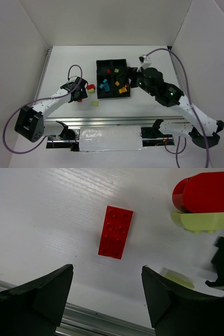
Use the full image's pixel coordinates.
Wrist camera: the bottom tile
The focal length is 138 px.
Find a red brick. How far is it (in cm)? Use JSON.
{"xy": [115, 232], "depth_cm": 16.8}
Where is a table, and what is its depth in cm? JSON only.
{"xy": [52, 210], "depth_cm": 18.2}
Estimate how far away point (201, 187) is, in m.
0.136
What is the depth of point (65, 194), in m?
0.174
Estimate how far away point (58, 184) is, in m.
0.170
